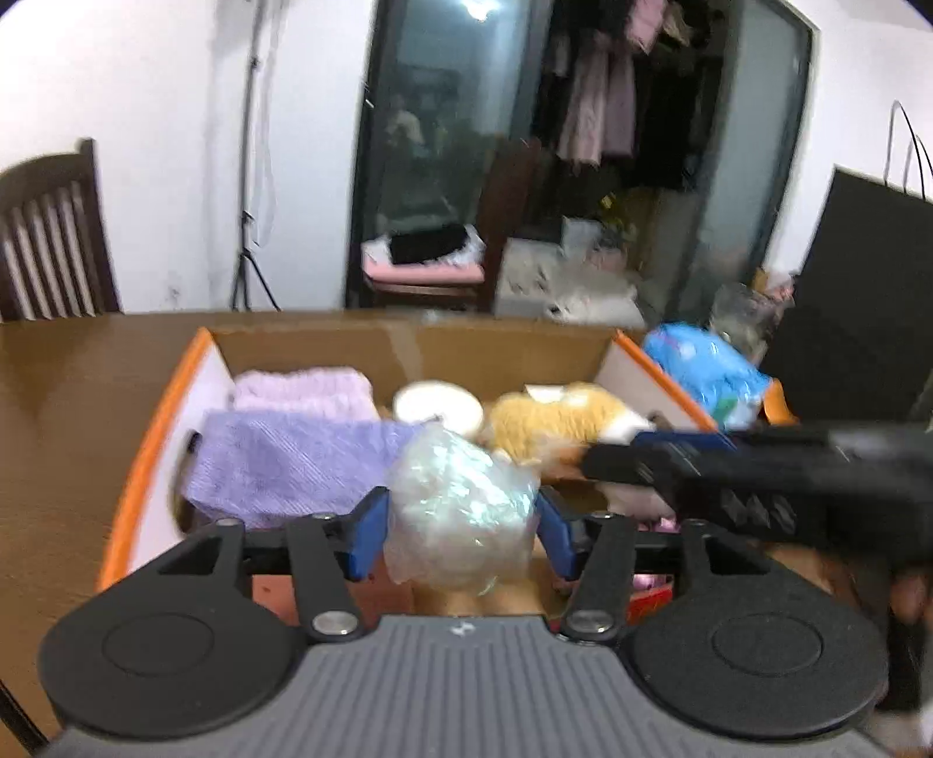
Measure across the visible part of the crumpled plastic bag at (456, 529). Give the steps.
Real size ≈ 5.3 cm
Opposite edges: (446, 590), (472, 444)
Apparent size = √((472 - 446)² + (590 - 444)²) = 148 px
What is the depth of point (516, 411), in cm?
26.9
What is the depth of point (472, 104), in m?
1.516
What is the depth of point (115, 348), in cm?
33.9
